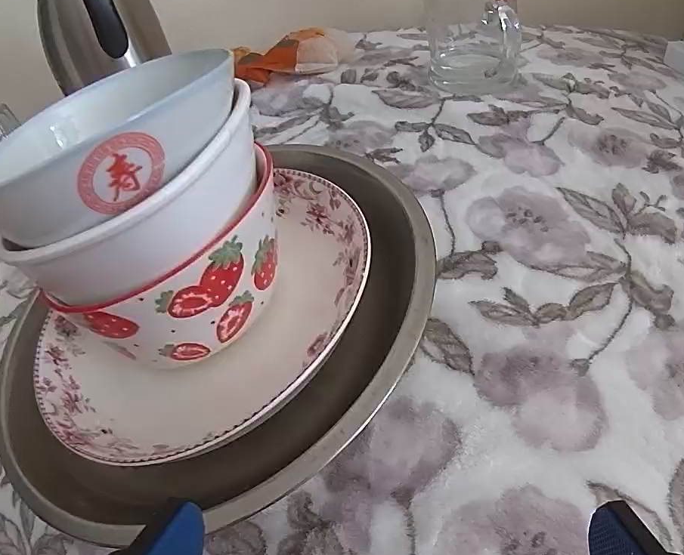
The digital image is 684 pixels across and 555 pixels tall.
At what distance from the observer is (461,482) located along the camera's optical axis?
0.172 meters

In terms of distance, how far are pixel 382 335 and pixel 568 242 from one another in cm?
14.8

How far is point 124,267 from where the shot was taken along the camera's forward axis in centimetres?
13.9

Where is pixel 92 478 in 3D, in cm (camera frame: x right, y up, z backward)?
(-10.6, -7.6, -15.8)

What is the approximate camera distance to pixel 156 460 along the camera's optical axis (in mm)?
143

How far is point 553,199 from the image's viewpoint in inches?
10.79

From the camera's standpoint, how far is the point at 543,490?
162 millimetres

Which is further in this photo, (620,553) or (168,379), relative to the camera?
(168,379)

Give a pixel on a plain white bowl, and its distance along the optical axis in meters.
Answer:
(142, 240), 0.135 meters

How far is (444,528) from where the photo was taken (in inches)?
6.35

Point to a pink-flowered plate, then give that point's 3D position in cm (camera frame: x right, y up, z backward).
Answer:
[203,405], at (-5.9, -5.2, -18.3)

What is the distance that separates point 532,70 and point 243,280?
38.0 cm

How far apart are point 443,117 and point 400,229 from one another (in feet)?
0.658

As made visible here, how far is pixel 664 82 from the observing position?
0.373 meters

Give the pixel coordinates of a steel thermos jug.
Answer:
[89,7]

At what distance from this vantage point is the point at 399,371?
0.147 m

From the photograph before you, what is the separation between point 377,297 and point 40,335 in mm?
177

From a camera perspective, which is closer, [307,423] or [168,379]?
[307,423]

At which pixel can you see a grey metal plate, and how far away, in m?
(376,316), 0.174 m

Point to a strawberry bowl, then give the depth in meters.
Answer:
[209,301], 0.168 meters

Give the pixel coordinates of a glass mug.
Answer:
(471, 29)

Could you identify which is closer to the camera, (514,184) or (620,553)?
(620,553)

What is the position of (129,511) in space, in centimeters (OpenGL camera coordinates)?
(-8.1, -8.1, -14.2)
